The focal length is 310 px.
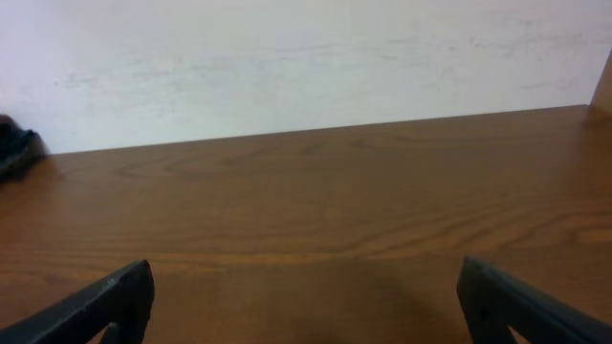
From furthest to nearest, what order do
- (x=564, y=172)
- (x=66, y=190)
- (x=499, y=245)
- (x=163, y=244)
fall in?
(x=66, y=190)
(x=564, y=172)
(x=163, y=244)
(x=499, y=245)

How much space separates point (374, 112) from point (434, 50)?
5.75 inches

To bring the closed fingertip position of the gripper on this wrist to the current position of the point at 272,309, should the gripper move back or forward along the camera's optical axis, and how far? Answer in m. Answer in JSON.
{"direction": "forward", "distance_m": 0.186}

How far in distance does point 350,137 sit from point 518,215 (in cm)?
29.6

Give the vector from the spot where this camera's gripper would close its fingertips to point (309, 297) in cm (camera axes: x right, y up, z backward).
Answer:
(0.6, -8.3, -19.3)

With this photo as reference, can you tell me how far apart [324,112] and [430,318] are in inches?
16.03

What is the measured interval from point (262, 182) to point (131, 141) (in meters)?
0.328

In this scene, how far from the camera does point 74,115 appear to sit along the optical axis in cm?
58.8

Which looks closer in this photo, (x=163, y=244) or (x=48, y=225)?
(x=163, y=244)

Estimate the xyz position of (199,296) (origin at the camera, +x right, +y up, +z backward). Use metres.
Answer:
(-0.101, -0.123, -0.301)

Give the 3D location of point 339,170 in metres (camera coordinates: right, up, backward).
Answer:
(0.056, 0.000, -0.478)

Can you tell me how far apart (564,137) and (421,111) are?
0.228 metres

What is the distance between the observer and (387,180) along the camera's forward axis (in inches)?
17.41

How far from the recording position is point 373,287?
0.953 feet

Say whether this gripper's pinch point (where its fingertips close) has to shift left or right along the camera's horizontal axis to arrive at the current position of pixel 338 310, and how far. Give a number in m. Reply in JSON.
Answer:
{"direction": "right", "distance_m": 0.031}

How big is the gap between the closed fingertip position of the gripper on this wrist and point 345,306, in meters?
0.205

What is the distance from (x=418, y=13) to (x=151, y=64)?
0.459 meters

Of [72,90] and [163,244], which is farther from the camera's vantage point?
[72,90]

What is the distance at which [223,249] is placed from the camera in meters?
0.354

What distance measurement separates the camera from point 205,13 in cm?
49.2

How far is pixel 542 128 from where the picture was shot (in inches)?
20.91

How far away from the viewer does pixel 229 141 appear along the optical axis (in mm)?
605

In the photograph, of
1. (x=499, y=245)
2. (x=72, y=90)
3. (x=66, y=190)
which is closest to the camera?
(x=499, y=245)

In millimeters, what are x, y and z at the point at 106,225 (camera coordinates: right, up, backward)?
(-264, -73, -414)

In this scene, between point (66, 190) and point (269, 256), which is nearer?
point (269, 256)

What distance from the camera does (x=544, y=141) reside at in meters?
0.492

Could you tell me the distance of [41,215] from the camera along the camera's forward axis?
450 millimetres
